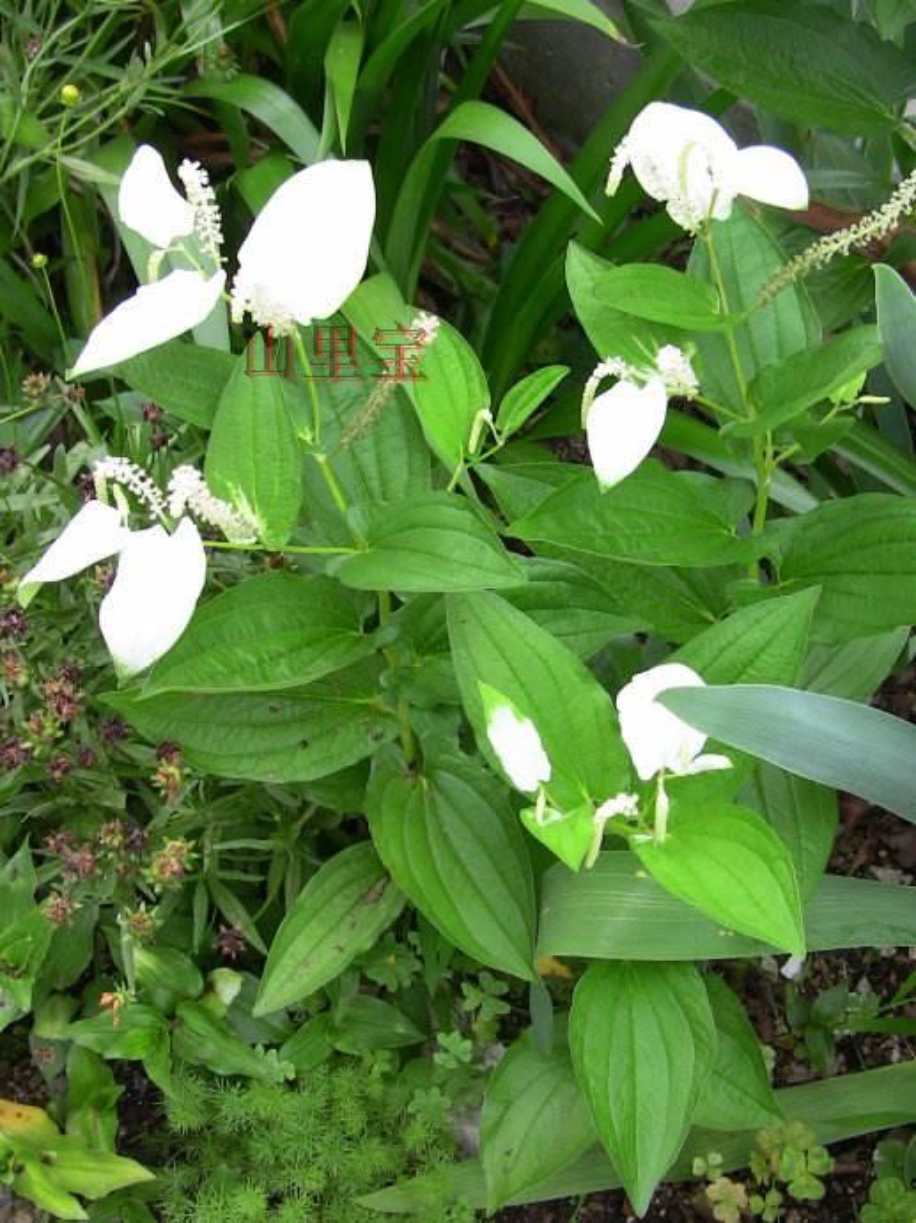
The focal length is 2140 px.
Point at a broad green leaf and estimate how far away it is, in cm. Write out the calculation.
Location: (268, 727)
Edge pixels: (105, 702), (395, 724)
Size in the image = √((395 - 105)² + (724 - 702)²) = 291 px
Actual size ≈ 10.8 cm
Depth = focal length · actual size / size in the image = 2140 · 10.8 / 291 = 79.4 cm
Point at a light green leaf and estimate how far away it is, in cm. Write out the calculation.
Location: (642, 1062)
Edge pixels: (640, 965), (644, 1213)
Size in the image = √((644 - 640)² + (1213 - 965)²) = 248 px
Actual size ≈ 8.7 cm
Depth = focal length · actual size / size in the image = 2140 · 8.7 / 248 = 75.1 cm
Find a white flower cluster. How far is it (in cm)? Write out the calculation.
Location: (202, 208)
Edge pixels: (188, 160), (218, 263)
Size in the image = √((218 - 188)² + (263 - 160)²) = 107 px
Actual size ≈ 3.3 cm
Depth = focal length · actual size / size in the image = 2140 · 3.3 / 107 = 66.0 cm
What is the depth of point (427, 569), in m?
0.691
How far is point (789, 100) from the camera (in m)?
0.891
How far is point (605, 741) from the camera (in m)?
0.710
